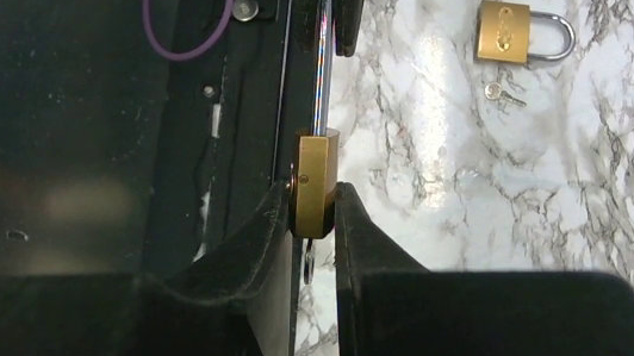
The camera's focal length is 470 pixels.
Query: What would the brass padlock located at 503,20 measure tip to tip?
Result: Roughly 10.2 centimeters.
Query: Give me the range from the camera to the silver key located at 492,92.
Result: Roughly 48.6 centimeters.
